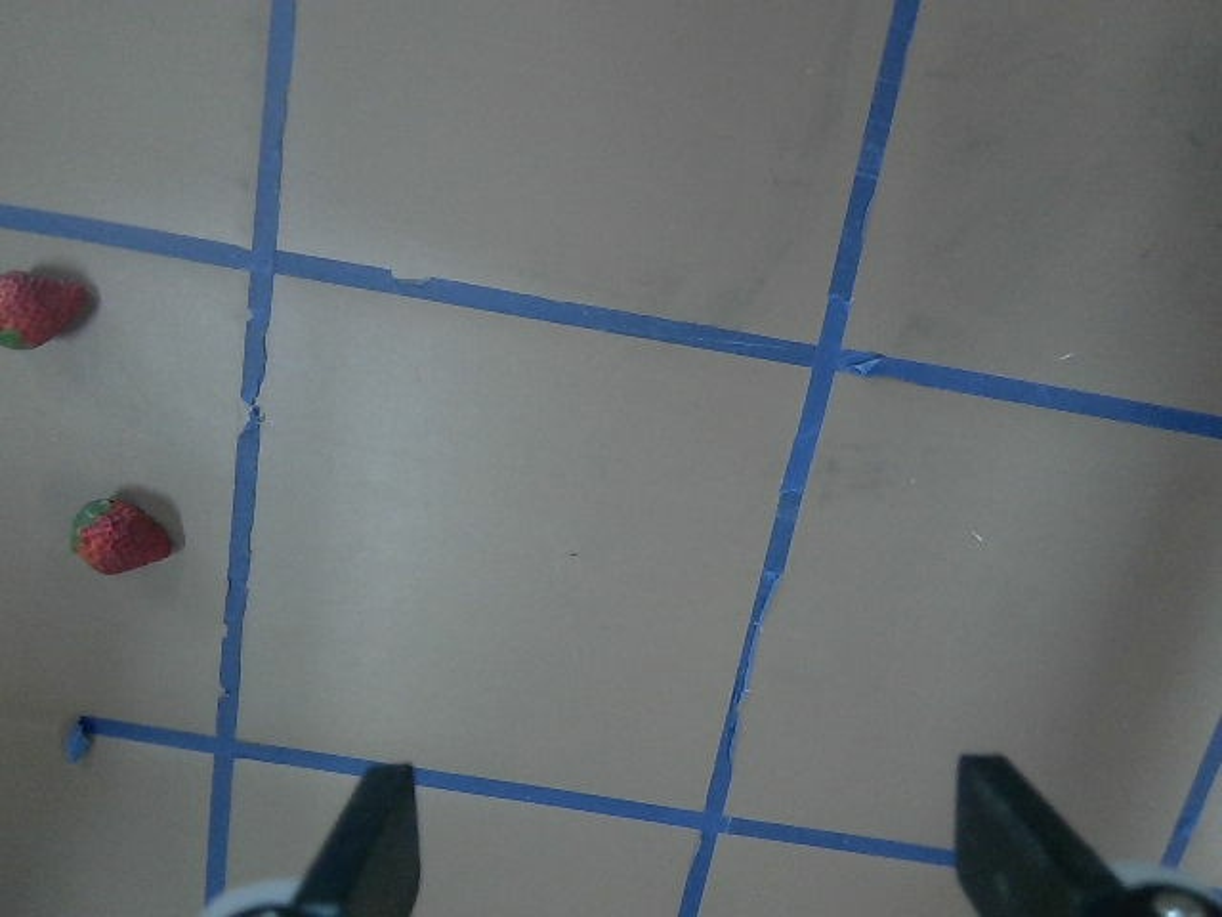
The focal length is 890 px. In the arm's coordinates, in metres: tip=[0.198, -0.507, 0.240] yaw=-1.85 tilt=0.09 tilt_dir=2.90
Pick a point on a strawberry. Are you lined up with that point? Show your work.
Strawberry: at (117, 535)
Spot straight below the gripper: (644, 486)
Offset right in the picture ~ -0.225 m
Offset up in the picture ~ -0.013 m
Picture right, in the arm's axes = (cos(yaw), sin(yaw)) = (cos(-1.85), sin(-1.85)) = (-0.276, -0.961)
Picture up, in the arm's axes = (-sin(yaw), cos(yaw)) = (0.961, -0.276)
Move = offset right * picture right + offset up * picture up = -0.225 * (-0.276, -0.961) + (-0.013) * (0.961, -0.276) = (0.050, 0.220) m
Target = tip + move = (0.198, -0.507) + (0.050, 0.220) = (0.248, -0.287) m
Length of the move = sqrt(0.050**2 + 0.220**2) = 0.226 m
Lined up (within 0.02 m)? 0.226 >= 0.02, so no
